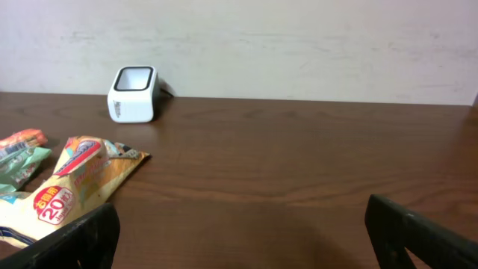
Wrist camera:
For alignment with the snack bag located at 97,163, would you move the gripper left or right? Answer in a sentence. To bring the tool in line with the snack bag located at 97,163, nudge it left.
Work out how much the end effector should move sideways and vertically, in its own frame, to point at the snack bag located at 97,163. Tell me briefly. Go 17.9 cm to the left and 9.1 cm down.
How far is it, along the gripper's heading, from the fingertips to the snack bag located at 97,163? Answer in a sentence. The gripper's remaining advance to be level with the snack bag located at 97,163 is 19.1 cm.
